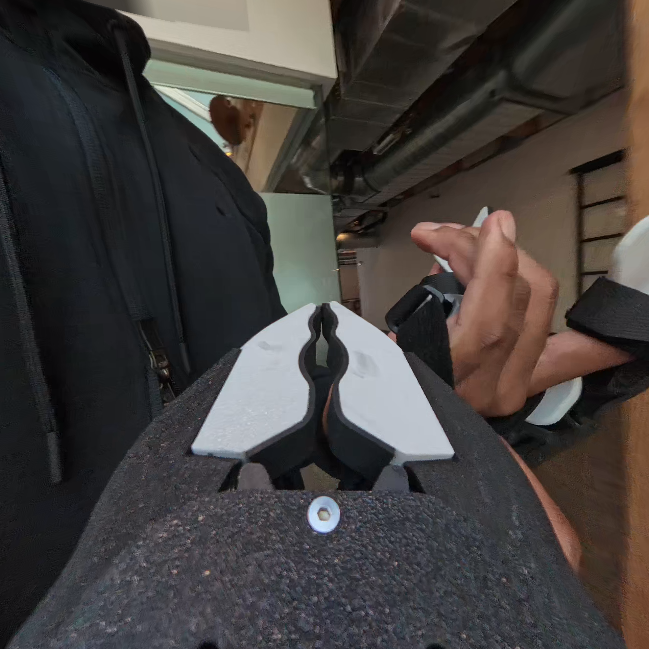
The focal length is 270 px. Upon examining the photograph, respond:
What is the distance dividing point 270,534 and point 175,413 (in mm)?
41

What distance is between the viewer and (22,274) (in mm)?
162

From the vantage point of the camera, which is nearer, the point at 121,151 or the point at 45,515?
the point at 45,515

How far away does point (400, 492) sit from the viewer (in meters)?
0.054

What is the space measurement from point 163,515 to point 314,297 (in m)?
1.500

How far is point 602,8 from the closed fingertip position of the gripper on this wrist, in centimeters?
240.5

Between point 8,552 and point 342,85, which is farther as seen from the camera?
point 342,85

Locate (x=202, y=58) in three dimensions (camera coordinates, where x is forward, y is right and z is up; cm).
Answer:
(123.1, -55.1, 120.3)

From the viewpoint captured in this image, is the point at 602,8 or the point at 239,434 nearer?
the point at 239,434

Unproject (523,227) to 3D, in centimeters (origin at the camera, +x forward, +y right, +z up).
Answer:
(394.0, 287.8, 139.6)

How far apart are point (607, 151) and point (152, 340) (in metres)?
4.763

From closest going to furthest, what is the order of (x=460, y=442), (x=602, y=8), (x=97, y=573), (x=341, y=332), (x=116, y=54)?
(x=97, y=573), (x=460, y=442), (x=341, y=332), (x=116, y=54), (x=602, y=8)

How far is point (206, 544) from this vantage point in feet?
0.150

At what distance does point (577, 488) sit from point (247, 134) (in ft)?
13.493

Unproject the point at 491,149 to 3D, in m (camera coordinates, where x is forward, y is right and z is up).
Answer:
(4.241, 2.609, 2.730)

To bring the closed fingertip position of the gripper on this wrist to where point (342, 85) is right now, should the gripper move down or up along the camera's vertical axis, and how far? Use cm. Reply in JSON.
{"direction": "up", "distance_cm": 153.1}

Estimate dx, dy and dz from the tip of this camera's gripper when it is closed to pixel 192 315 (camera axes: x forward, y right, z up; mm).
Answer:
(91, -114, -2)

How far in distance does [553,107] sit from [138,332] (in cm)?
305.2

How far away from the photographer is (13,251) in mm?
158

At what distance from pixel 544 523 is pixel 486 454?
15mm

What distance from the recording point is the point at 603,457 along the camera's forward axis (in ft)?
6.470

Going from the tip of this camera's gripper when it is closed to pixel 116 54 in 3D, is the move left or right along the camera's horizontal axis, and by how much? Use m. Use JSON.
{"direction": "left", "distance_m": 0.203}

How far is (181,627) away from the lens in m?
0.038

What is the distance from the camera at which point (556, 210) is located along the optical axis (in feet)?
11.667

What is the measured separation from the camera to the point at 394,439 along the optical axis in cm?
6.7

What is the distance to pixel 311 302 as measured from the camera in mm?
1536

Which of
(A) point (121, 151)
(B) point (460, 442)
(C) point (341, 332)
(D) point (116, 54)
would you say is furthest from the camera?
(D) point (116, 54)
